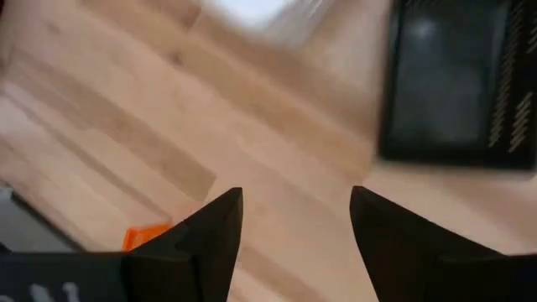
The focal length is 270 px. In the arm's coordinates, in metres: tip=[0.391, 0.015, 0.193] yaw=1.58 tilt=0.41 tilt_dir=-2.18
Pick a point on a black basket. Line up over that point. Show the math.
Black basket: pixel (457, 92)
Where the gripper would land: (339, 147)
Error right in the image: about 0.107 m
Error up in the image: about 0.056 m
Image right, in the arm's axes = (cos(yaw), sin(yaw)) = (cos(1.58), sin(1.58)) = (-0.009, 1.000)
Image up, in the arm's axes = (-sin(yaw), cos(yaw)) = (-1.000, -0.009)
Move = error right * image right + error up * image up = 0.107 * (-0.009, 1.000) + 0.056 * (-1.000, -0.009) = (-0.057, 0.106) m
Target = tip + move = (0.391, 0.015) + (-0.057, 0.106) = (0.334, 0.121) m
Distance to move = sqrt((-0.057)^2 + 0.106^2) = 0.120 m
Lined up already (within 0.02 m)? 0.120 >= 0.02, so no
